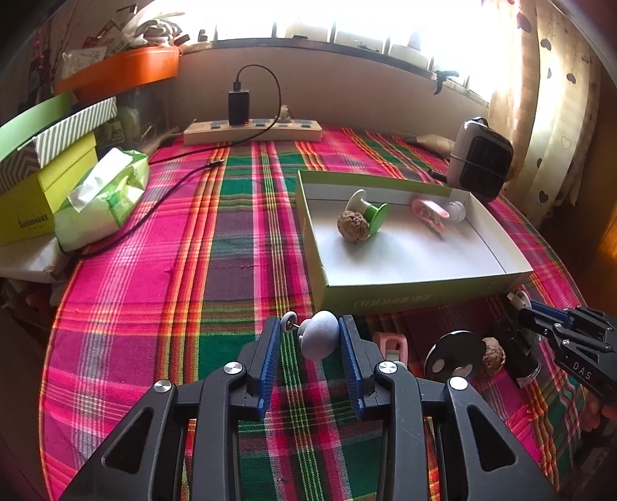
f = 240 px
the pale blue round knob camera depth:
11 cm
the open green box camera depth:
15 cm
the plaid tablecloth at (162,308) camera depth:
14 cm
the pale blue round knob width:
2 cm
